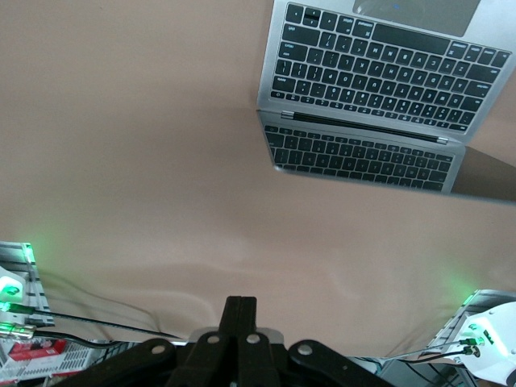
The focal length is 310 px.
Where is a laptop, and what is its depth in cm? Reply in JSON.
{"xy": [379, 89], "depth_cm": 38.2}
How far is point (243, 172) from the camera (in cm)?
43.9
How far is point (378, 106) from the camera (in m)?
0.394
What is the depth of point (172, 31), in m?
0.338
